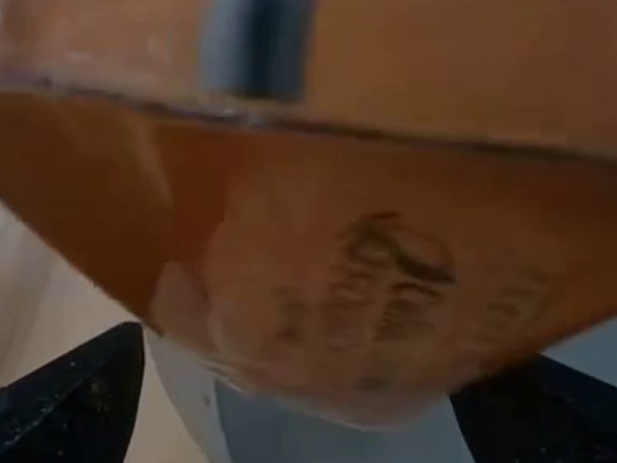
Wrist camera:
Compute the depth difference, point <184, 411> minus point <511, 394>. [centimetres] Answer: The depth offset of point <184, 411> relative to point <511, 394> is 15.9 cm.
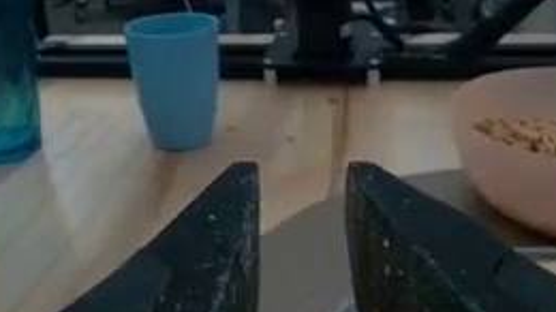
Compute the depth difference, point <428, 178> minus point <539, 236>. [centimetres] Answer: The depth offset of point <428, 178> relative to point <539, 236> is 7.6 cm.
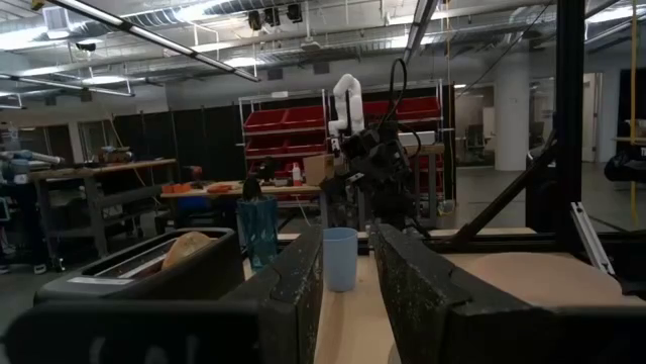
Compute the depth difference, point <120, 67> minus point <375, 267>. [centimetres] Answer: The depth offset of point <120, 67> relative to point <375, 267> is 395.6 cm.
